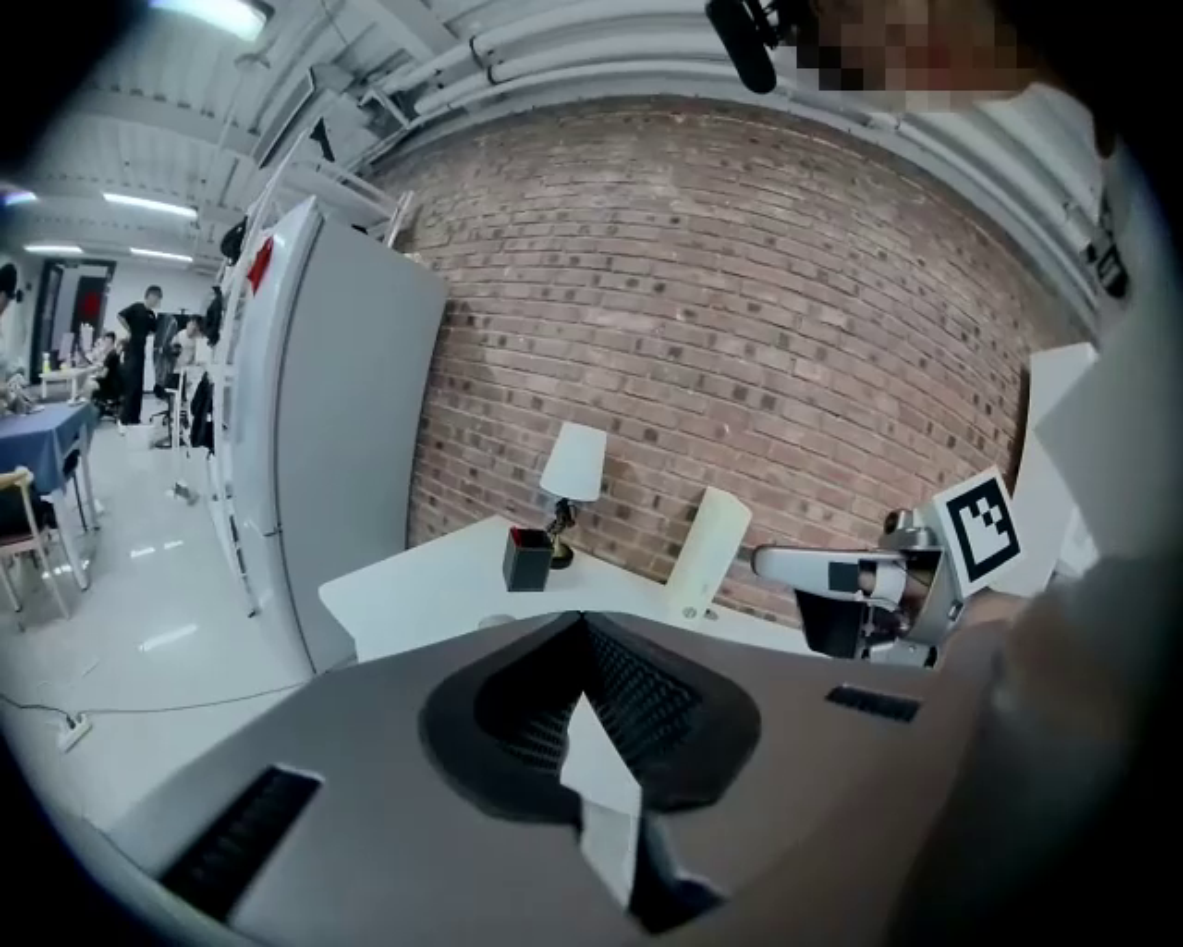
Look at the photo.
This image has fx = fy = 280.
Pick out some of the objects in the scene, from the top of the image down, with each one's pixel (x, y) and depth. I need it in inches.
white table lamp: [572, 474], 26.6 in
black pen holder: [527, 559], 22.6 in

